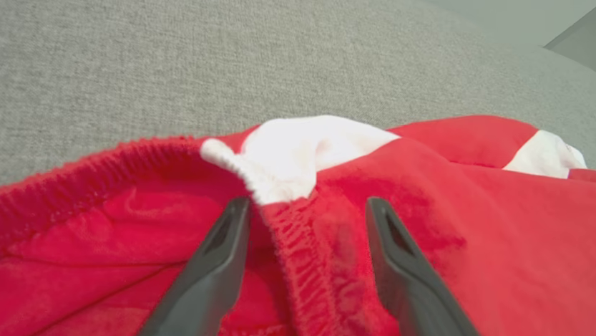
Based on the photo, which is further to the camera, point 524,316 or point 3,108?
point 524,316

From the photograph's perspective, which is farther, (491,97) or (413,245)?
(491,97)

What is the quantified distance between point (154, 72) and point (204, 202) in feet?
0.203

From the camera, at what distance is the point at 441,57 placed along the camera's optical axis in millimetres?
246

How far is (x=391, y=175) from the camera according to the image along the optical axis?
0.124 m

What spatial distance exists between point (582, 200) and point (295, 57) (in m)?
0.160

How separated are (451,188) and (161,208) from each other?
0.110m

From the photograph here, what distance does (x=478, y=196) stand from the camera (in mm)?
150

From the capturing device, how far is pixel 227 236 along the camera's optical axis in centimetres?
8.7

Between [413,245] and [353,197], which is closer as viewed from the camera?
[413,245]

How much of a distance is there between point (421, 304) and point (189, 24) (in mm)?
147

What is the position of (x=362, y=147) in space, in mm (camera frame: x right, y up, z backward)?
(24, 8, -132)

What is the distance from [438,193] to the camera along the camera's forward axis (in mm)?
123

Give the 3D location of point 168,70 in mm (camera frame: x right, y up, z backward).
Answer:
(-51, 39, -140)

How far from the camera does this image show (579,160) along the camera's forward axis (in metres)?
0.213

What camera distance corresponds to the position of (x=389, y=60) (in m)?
0.214

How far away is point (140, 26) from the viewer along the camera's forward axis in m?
0.146
